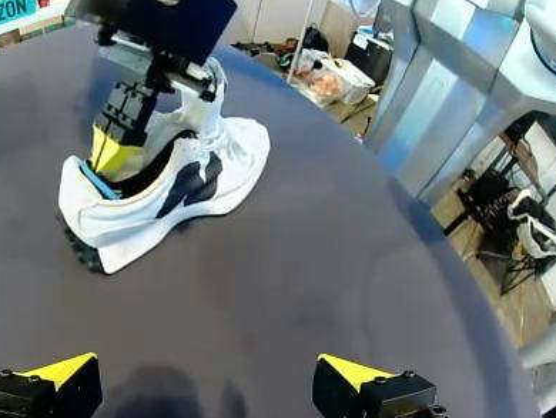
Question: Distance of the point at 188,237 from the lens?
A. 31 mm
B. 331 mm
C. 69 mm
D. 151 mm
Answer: B

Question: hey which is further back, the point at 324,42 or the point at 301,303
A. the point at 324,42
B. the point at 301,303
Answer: A

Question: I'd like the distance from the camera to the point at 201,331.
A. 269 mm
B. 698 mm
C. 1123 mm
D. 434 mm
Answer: A

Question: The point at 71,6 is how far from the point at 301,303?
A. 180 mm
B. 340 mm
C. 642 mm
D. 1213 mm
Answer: B

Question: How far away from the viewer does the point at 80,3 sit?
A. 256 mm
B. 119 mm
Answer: B

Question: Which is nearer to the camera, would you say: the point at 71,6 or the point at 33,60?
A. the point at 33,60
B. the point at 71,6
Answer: B

